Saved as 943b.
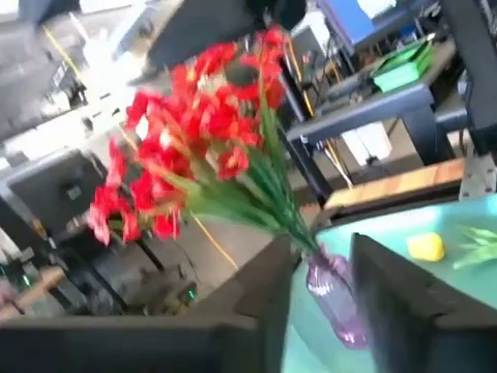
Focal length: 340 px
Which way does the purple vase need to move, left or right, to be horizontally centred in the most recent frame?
Left

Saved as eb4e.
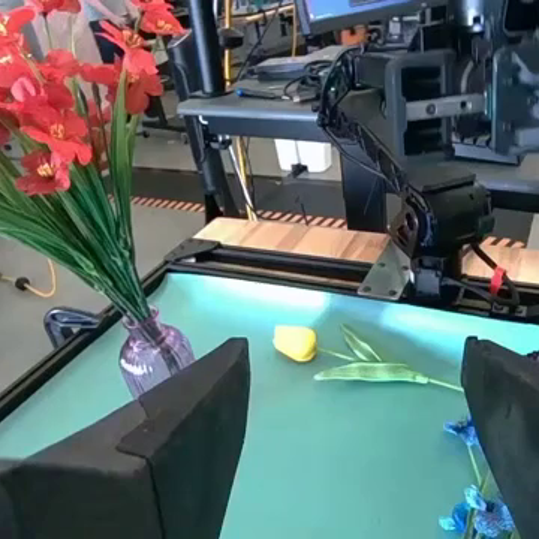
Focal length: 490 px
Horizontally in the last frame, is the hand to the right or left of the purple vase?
Right

